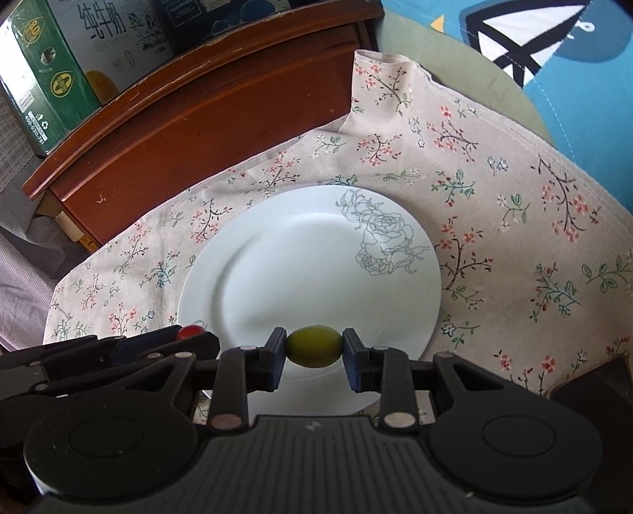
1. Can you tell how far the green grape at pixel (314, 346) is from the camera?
approx. 132 millimetres
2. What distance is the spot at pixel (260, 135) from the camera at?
approx. 324 millimetres
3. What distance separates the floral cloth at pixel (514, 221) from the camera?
approx. 185 millimetres
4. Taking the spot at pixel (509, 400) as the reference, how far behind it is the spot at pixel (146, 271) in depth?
approx. 240 millimetres
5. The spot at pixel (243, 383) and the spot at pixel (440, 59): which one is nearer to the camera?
the spot at pixel (243, 383)
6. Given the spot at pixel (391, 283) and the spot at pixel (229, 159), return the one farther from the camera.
the spot at pixel (229, 159)
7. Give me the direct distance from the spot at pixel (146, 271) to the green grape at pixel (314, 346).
approx. 251 millimetres
